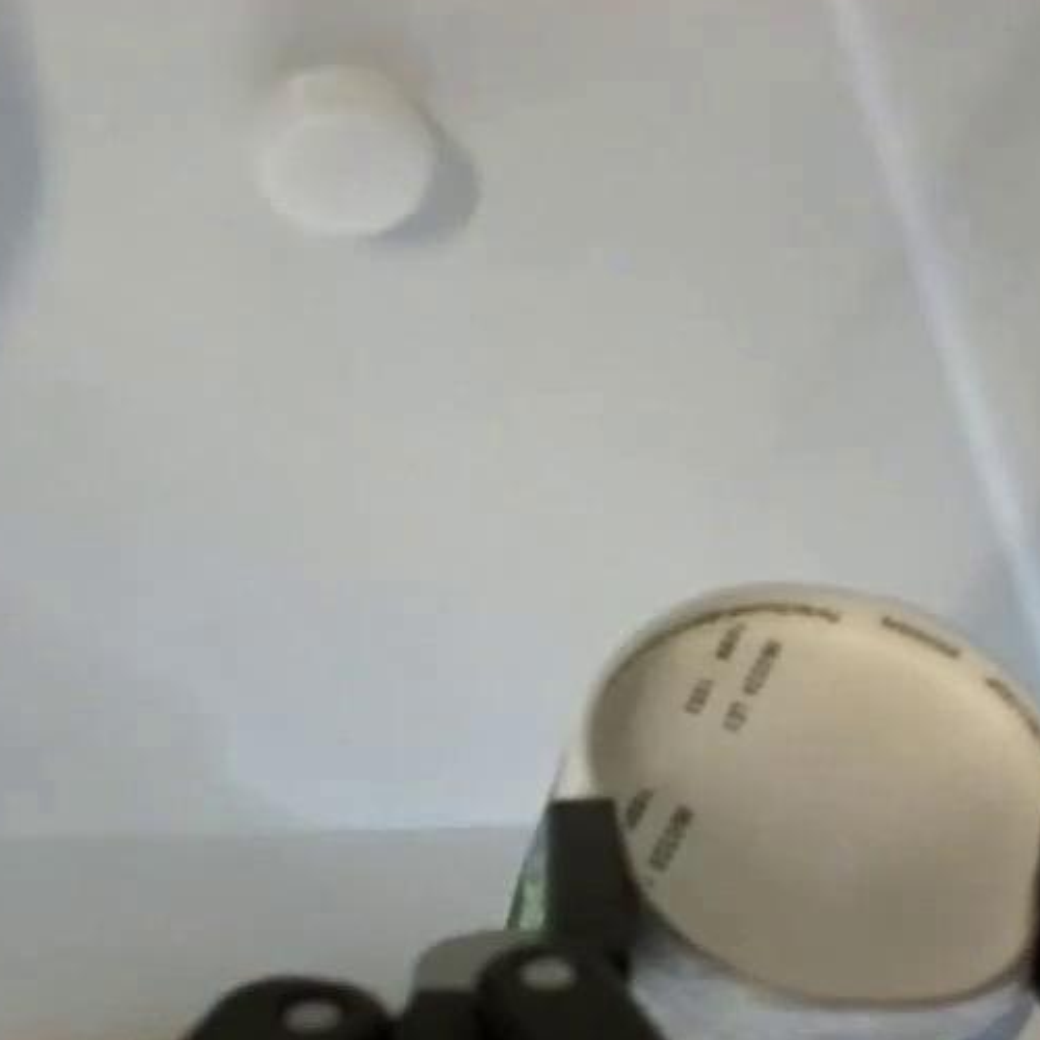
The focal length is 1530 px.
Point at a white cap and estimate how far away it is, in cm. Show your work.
Location: (348, 150)
Edges: (254, 151), (444, 151)
Span in pixels = 444 - 254 = 190 px
Real span ~ 2.9 cm
Depth = focal length * real span / span in pixels = 1530 * 2.9 / 190 = 23.4 cm
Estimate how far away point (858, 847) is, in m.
0.167
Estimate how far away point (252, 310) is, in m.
0.273
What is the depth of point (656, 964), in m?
0.158
